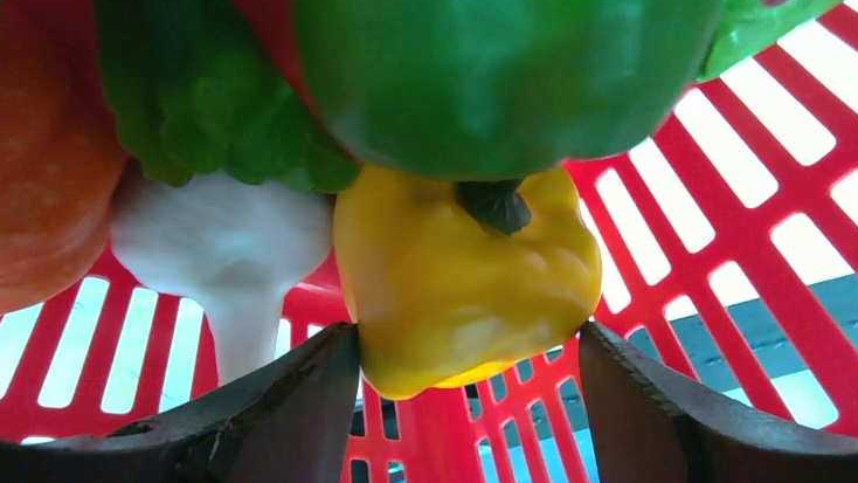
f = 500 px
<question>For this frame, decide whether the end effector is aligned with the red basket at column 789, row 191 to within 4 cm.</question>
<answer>No.</answer>
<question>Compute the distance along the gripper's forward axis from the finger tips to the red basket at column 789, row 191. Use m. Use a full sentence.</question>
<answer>Ignoring sideways offset, the red basket at column 789, row 191 is ahead of the fingertips along the gripper's axis by 0.007 m.</answer>
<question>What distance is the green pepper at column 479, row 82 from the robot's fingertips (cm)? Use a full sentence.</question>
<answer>Measured at the fingertips, my distance to the green pepper at column 479, row 82 is 8.9 cm.</answer>
